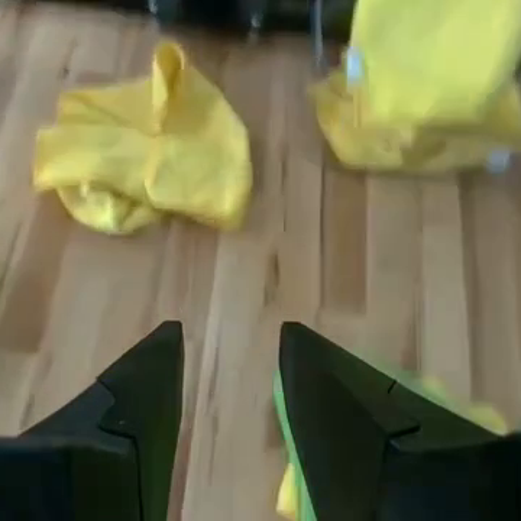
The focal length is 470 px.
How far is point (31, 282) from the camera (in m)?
0.400
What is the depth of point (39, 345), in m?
0.382
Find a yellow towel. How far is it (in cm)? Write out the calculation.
Position in the image: (143, 146)
Edges: (36, 143), (245, 132)
Span in pixels = √((245 - 36)² + (143 - 132)²) = 209 px
Real span ≈ 19.0 cm
Depth = focal length × real span / span in pixels = 470 × 19.0 / 209 = 42.7 cm
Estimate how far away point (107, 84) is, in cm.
47.8
